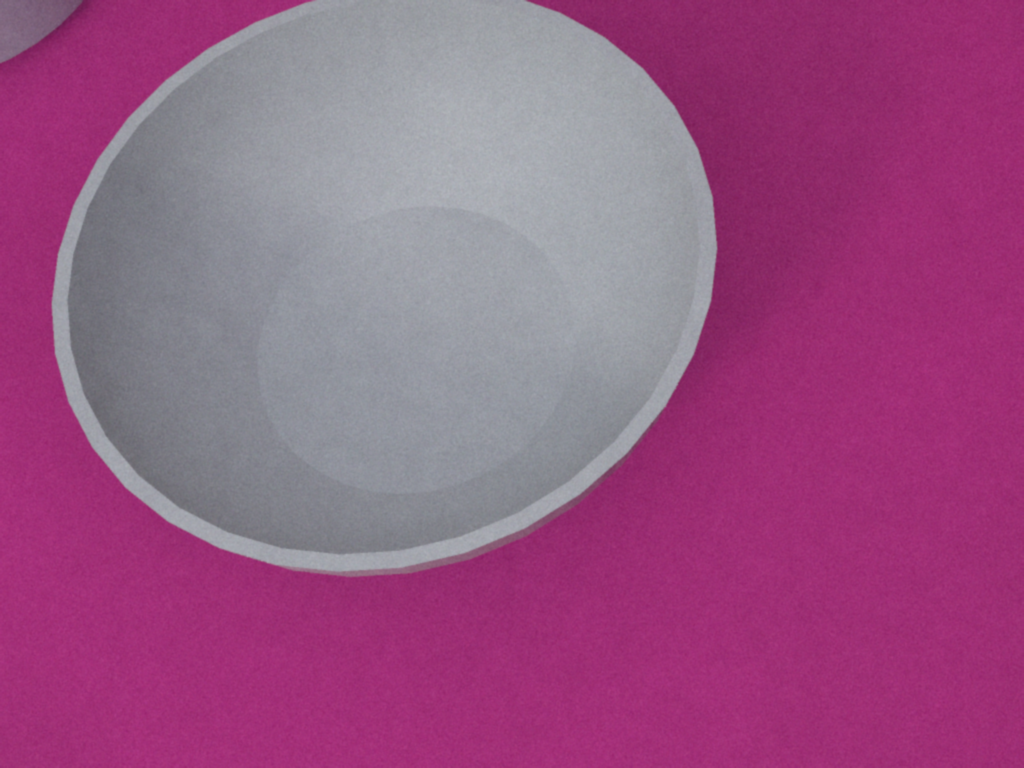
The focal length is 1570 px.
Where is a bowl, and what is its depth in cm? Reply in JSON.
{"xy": [384, 282], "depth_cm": 32.9}
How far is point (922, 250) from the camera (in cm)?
32.1
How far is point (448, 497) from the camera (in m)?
0.30
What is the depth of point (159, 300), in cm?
31.6
